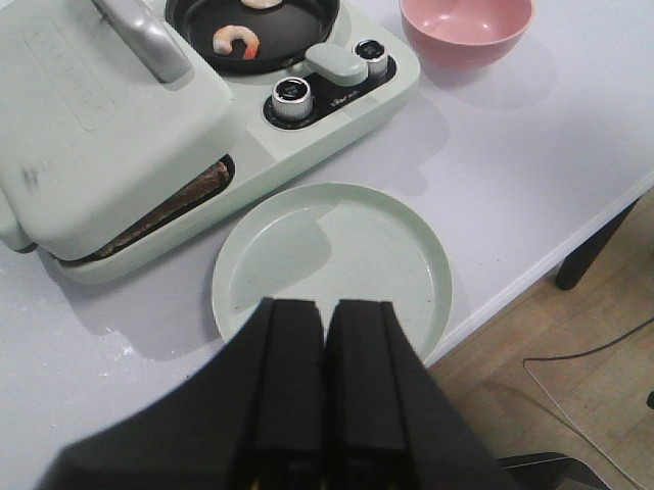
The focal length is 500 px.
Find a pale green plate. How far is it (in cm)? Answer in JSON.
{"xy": [323, 244], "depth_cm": 41.7}
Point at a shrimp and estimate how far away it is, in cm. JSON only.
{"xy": [223, 36], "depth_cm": 47.5}
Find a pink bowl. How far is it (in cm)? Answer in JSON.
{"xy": [498, 22], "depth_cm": 54.1}
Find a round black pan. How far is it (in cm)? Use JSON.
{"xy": [289, 28], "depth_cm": 49.0}
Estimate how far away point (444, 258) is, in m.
0.394
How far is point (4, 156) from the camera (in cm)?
34.7
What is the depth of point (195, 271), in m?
0.411
